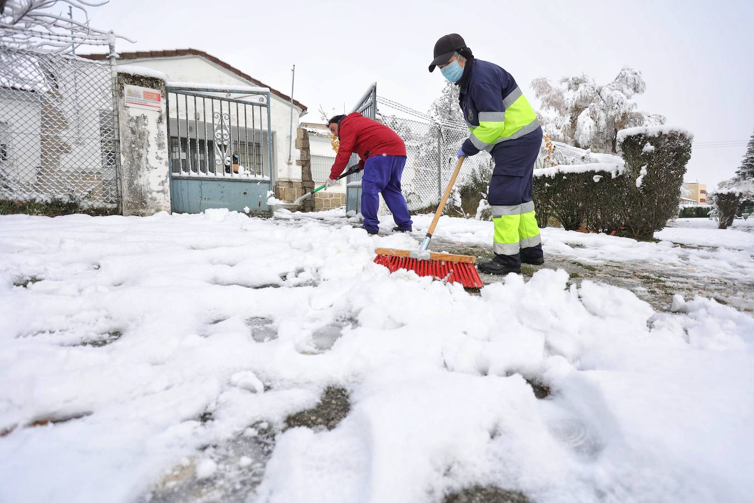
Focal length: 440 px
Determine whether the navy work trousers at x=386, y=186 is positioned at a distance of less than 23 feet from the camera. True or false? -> True
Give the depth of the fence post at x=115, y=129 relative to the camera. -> The fence post at x=115, y=129 sits about 15.5 feet away.
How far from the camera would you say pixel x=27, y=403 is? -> Estimated at 5.9 feet.
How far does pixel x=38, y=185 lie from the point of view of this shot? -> 14.9 feet or so.
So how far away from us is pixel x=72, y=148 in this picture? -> I'd estimate 15.0 feet.
